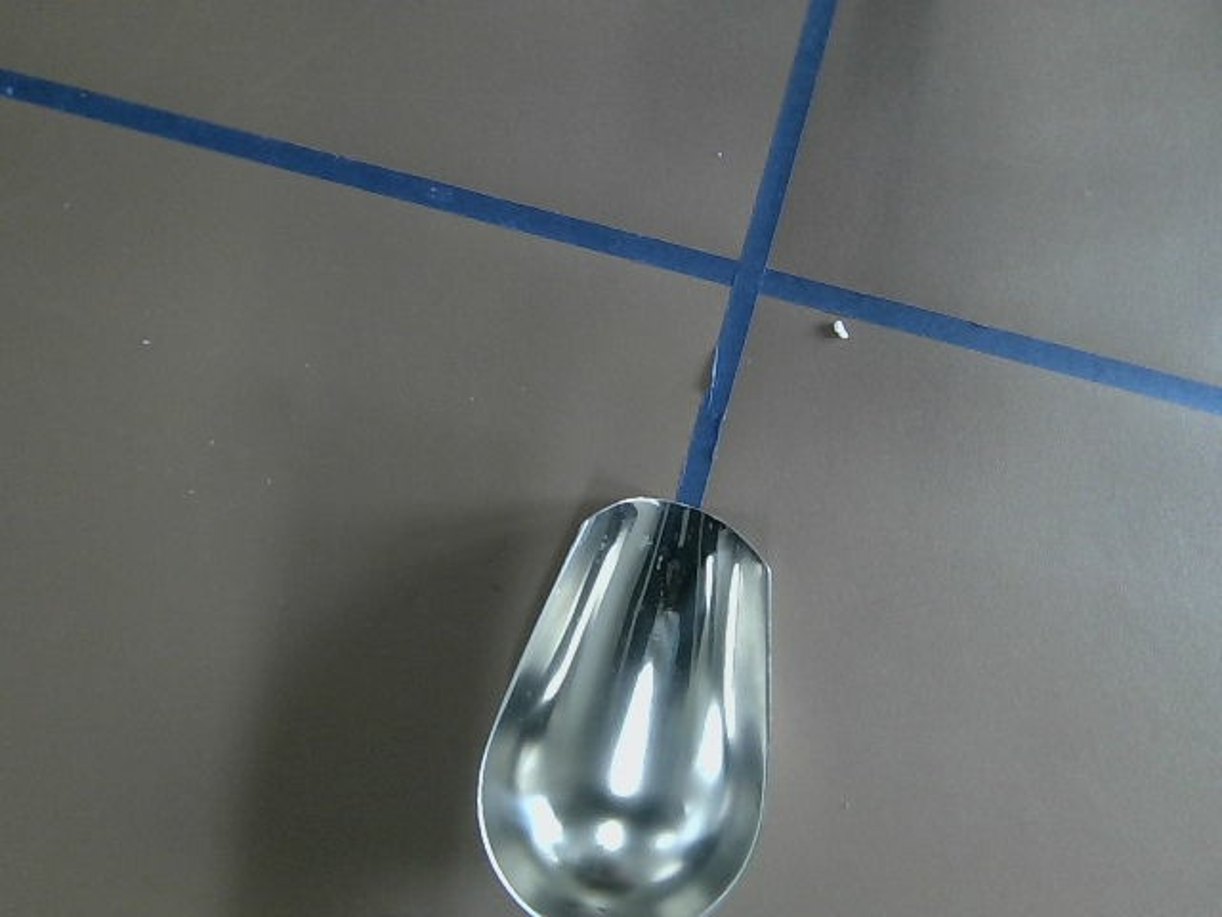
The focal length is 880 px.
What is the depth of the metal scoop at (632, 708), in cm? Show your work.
Actual size ≈ 9.7 cm
Edges: (502, 704), (767, 713)
Apparent size = √((767 - 502)² + (713 - 704)²) = 265 px
Depth = focal length · actual size / apparent size = 880 · 9.7 / 265 = 32.2 cm
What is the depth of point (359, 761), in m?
0.340
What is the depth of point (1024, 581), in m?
0.340
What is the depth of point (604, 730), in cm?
31.5
